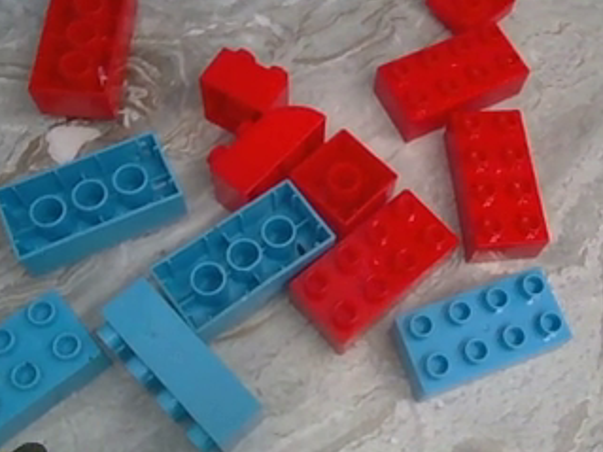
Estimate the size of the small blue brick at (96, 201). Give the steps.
True span: about 6.3 cm
Opposite edges: (10, 236), (171, 171)
Apparent span = sqrt((171 - 10)^2 + (236 - 171)^2) = 174 px
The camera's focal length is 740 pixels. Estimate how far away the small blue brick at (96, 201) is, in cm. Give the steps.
Depth = focal length * true span / apparent span = 740 * 6.3 / 174 = 26.8 cm
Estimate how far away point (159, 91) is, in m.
0.33
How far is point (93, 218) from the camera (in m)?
0.28
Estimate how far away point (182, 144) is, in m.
0.32
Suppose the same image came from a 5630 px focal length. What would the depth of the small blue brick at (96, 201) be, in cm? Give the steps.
Depth = focal length * true span / apparent span = 5630 * 6.3 / 174 = 203.8 cm
